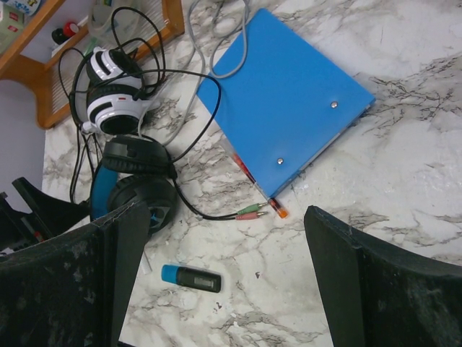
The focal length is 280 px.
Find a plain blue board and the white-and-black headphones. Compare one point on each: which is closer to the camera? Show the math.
Plain blue board: at (276, 115), depth ≈ 35.8 cm
White-and-black headphones: at (112, 108), depth ≈ 45.2 cm
Depths: 35.8 < 45.2
Closer to the camera: plain blue board
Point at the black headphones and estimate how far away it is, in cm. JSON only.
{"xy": [138, 157], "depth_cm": 40.4}
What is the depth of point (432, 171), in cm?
27.3
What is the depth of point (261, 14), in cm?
40.1
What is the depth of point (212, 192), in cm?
42.3
